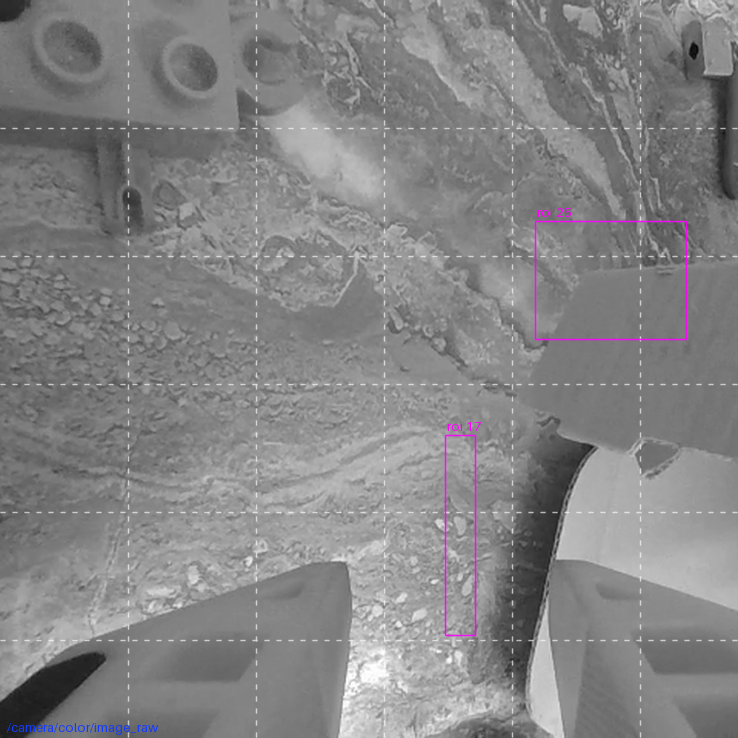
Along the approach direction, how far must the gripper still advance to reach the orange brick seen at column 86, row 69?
28 millimeters
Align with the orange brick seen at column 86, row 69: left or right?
left
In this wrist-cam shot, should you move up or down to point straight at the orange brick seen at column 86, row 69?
up
